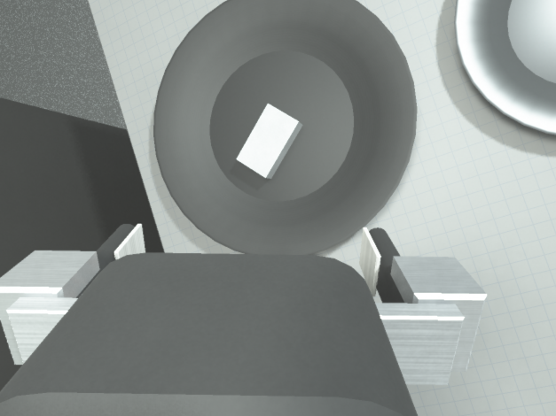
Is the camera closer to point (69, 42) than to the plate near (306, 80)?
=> no
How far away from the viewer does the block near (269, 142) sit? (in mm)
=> 373
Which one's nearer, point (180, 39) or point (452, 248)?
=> point (452, 248)
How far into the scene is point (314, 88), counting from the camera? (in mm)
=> 378
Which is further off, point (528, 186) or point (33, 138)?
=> point (33, 138)
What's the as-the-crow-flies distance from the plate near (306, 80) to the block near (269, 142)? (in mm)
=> 75
